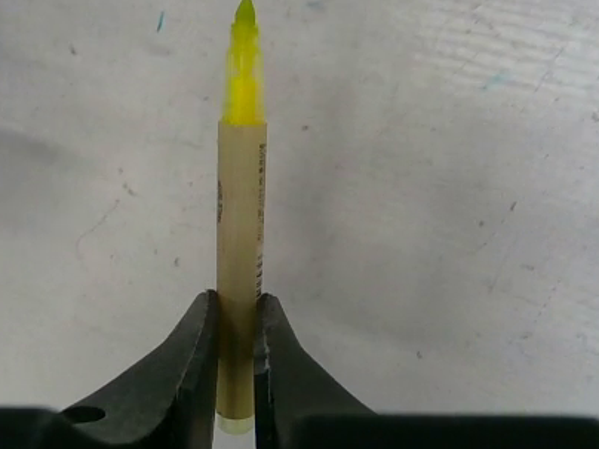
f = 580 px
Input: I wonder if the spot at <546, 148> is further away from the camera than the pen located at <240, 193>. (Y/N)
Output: Y.
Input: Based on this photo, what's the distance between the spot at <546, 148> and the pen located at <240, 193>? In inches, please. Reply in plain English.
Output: Roughly 4.0 inches.
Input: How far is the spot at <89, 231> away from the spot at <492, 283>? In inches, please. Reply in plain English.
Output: The distance is about 6.1 inches.
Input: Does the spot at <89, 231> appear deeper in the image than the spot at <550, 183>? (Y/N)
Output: Y.
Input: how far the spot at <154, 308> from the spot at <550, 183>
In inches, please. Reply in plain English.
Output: About 5.9 inches, straight-line.
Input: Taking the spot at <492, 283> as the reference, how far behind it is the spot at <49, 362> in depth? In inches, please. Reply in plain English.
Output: 2.4 inches farther.
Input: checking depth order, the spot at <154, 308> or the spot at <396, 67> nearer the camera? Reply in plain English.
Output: Pretty sure it's the spot at <396, 67>.
